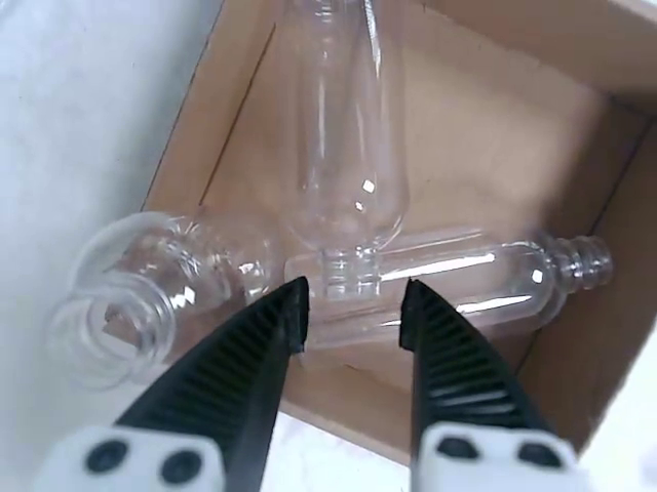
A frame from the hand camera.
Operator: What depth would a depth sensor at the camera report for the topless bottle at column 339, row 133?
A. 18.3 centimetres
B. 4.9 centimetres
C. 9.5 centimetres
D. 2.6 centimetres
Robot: A.
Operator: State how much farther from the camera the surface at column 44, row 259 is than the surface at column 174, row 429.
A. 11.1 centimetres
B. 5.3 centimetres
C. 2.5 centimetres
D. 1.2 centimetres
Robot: A.
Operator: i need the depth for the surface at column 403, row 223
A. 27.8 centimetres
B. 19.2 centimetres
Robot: B.
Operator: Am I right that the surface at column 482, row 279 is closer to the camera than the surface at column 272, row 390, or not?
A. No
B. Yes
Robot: A.
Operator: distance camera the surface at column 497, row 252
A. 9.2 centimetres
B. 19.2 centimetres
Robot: B.
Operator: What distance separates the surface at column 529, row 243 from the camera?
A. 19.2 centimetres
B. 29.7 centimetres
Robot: A.
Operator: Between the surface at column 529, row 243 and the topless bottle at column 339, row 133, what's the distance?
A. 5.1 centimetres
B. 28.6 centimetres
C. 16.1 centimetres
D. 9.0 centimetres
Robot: D.
